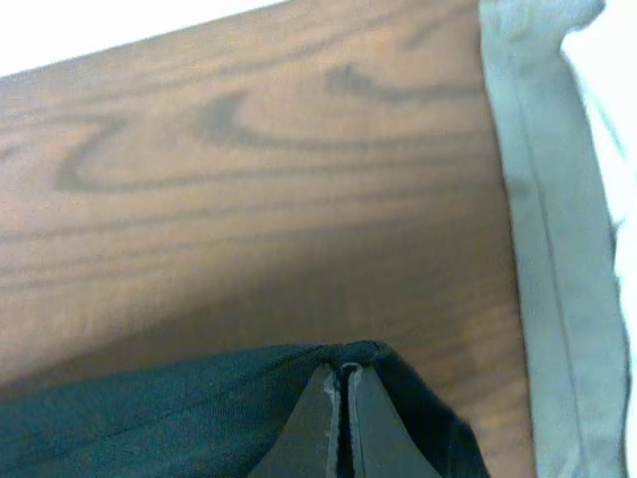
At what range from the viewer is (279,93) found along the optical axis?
236 millimetres

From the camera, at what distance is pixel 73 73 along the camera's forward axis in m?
0.281

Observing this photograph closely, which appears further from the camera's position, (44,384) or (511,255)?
(44,384)

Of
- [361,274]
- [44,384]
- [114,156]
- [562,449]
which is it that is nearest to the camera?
[562,449]

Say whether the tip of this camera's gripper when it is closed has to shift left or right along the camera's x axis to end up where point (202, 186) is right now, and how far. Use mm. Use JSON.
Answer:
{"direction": "left", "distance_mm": 66}

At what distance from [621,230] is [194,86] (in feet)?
0.746

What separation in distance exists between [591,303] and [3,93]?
0.359 metres

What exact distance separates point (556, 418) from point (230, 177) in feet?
0.594

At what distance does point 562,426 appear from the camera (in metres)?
0.150

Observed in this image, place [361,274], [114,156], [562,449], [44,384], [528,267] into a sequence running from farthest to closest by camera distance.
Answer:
[114,156]
[44,384]
[361,274]
[528,267]
[562,449]

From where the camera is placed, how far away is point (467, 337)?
0.174 metres

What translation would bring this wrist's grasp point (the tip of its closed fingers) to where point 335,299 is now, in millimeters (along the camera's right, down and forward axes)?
(3, -8, 98)

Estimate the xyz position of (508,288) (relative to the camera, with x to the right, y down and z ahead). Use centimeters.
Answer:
(8.0, 2.1, 17.6)

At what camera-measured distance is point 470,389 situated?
168 mm

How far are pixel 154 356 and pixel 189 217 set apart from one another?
7.0 cm

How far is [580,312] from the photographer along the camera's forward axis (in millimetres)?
159

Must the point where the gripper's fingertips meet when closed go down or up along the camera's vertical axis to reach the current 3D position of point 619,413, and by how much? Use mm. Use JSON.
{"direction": "down", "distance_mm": 27}

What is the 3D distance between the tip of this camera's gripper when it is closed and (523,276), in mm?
113

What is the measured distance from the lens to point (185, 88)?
0.254 meters

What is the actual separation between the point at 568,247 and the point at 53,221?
0.858 feet

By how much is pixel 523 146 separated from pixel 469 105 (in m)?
0.036

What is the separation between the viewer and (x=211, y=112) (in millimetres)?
244

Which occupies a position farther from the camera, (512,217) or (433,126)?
(433,126)

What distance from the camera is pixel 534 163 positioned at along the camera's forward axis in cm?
18.0

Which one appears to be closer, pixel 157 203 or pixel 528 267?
pixel 528 267

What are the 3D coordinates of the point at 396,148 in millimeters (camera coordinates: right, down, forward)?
(38, -44, 208)

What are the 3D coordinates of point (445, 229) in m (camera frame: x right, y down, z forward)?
(0.057, -0.005, 0.190)
